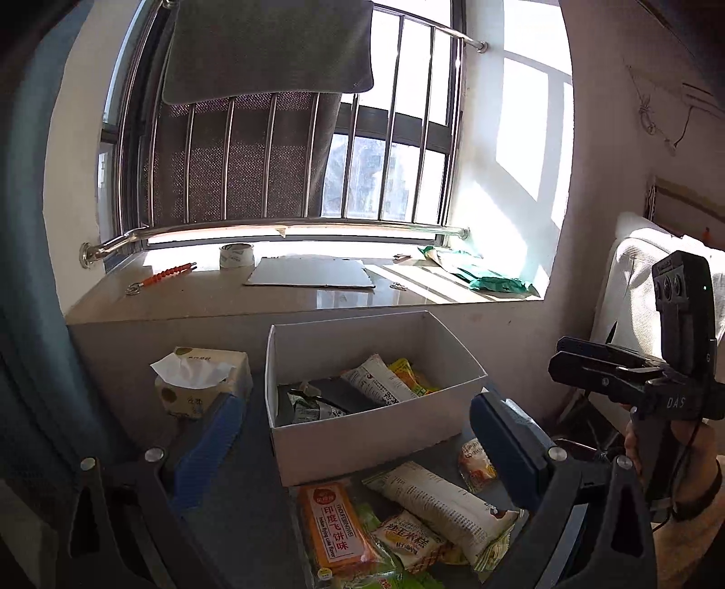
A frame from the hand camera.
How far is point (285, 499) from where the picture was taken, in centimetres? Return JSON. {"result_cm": 27.4}
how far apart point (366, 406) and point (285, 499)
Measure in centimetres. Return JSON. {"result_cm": 20.6}
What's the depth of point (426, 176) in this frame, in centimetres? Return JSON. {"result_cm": 95.3}
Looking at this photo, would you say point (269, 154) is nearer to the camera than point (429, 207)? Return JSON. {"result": true}
